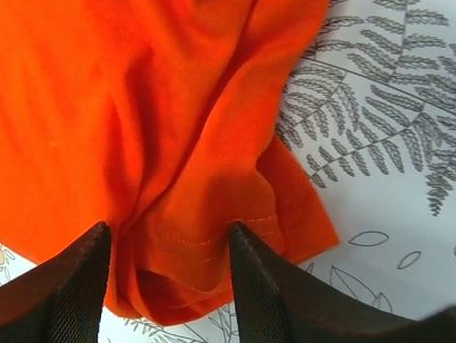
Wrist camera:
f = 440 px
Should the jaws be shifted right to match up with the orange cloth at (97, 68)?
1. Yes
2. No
2.

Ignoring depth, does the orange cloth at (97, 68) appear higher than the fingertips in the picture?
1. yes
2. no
1.

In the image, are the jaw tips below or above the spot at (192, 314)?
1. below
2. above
2.

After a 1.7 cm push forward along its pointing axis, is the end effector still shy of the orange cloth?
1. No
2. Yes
2.

